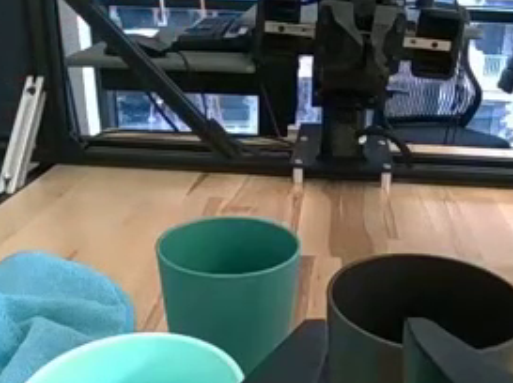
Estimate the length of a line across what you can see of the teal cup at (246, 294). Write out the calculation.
Physical span ≈ 6.9 cm
Edges: (163, 288), (294, 298)
Span in pixels = sqrt((294 - 163)^2 + (298 - 288)^2) = 131 px
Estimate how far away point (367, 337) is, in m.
0.207
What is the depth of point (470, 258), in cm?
57.4
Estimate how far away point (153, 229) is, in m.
0.601
